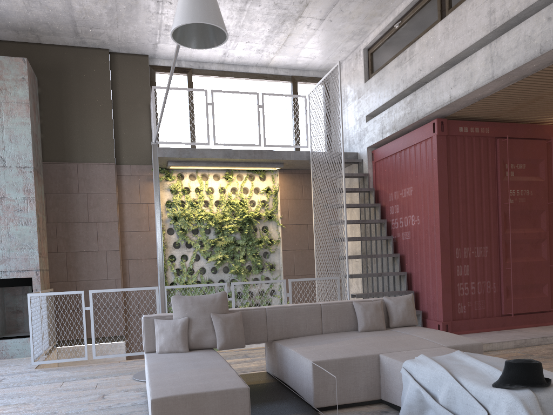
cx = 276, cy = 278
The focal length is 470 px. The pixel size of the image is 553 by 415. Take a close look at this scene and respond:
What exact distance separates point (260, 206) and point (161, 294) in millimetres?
4198

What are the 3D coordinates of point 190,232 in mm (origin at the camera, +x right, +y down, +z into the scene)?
(-1618, -884, 8953)

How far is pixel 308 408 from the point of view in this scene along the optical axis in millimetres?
3879

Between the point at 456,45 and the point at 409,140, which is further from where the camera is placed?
the point at 409,140

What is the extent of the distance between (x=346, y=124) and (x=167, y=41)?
357 centimetres

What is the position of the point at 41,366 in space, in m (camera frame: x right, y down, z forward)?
(-3.35, 1.24, 6.74)

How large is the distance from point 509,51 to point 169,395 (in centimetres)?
509

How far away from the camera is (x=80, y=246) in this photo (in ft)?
26.8

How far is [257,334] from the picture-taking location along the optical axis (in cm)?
492

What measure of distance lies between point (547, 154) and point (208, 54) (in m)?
6.01

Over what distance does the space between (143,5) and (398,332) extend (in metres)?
5.94

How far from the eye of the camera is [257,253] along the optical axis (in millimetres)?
9370

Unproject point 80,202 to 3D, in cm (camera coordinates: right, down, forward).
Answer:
(-338, -131, 815)

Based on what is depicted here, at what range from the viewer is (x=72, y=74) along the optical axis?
26.5 feet

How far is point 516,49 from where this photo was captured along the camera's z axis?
514 centimetres

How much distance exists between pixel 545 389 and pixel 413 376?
97 centimetres

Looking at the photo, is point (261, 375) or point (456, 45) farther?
point (456, 45)

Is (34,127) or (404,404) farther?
(34,127)

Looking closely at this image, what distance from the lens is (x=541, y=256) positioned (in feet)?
23.9

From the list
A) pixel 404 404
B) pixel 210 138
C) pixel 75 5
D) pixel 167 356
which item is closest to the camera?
pixel 404 404

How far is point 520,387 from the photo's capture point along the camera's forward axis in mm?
2667

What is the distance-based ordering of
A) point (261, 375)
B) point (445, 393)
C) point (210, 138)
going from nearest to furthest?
point (445, 393) → point (261, 375) → point (210, 138)

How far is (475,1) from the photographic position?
18.7 feet
